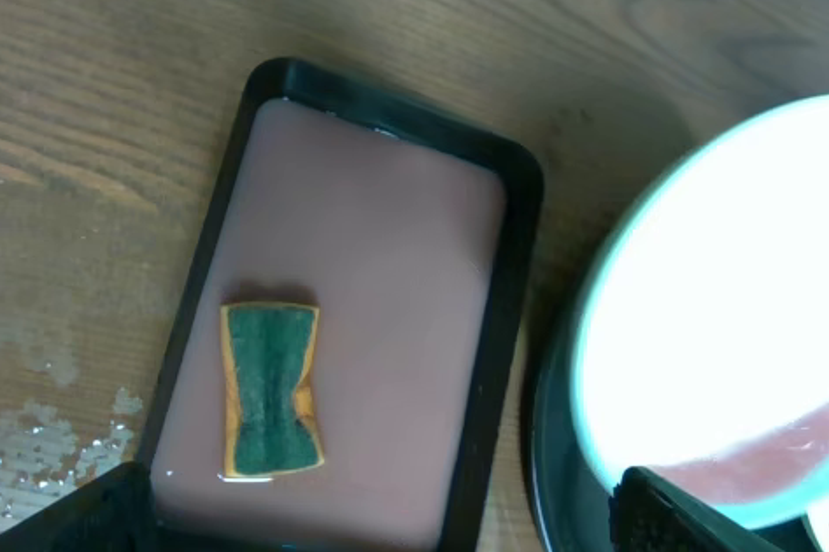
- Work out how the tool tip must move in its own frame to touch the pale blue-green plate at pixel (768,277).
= right by 0.168 metres; down by 0.030 metres; forward by 0.155 metres
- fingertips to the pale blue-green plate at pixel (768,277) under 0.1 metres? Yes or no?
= no
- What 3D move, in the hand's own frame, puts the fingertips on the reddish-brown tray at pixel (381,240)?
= left by 0.002 metres; down by 0.055 metres; forward by 0.262 metres
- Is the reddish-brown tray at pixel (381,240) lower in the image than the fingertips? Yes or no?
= no
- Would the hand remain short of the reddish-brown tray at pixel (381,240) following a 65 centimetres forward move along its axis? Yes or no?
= no
